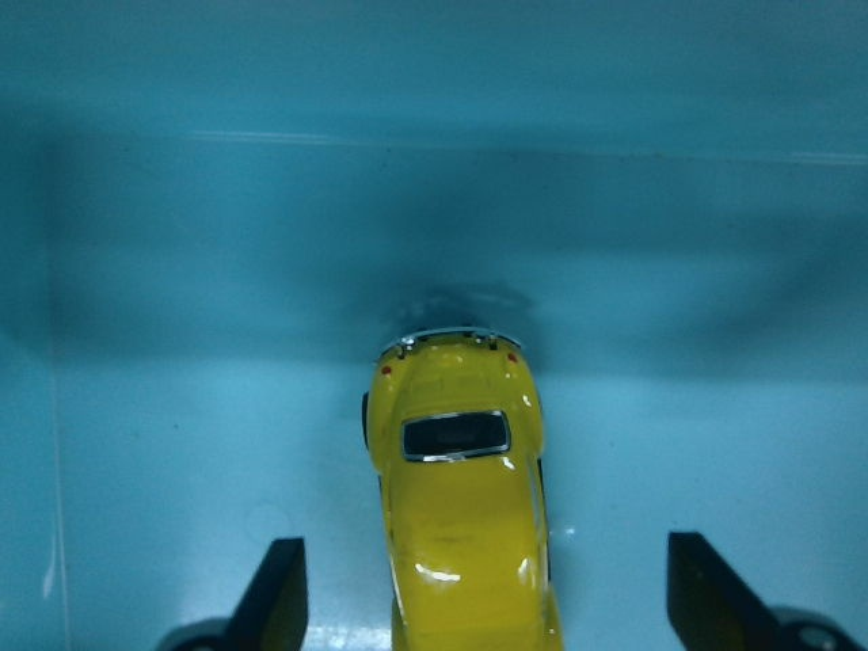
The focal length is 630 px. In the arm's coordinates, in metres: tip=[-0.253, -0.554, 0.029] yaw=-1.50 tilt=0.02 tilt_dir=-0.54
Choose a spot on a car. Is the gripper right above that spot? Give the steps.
Car: pixel (450, 406)
Going straight down, the gripper lands at: (483, 552)
Gap right in the picture ≈ -0.007 m
Gap up in the picture ≈ 0.038 m
Picture right, in the arm's axes = (cos(yaw), sin(yaw)) = (cos(-1.50), sin(-1.50)) = (0.071, -0.997)
Picture up, in the arm's axes = (-sin(yaw), cos(yaw)) = (0.997, 0.071)
Move = gap right × picture right + gap up × picture up = -0.007 × (0.071, -0.997) + 0.038 × (0.997, 0.071) = (0.037, 0.010) m
New position = tip + move = (-0.253, -0.554) + (0.037, 0.010) = (-0.216, -0.544) m
Distance to move = √(0.037² + 0.010²) = 0.038 m
Lined up (within 0.02 m)? 0.038 ≥ 0.02, so no
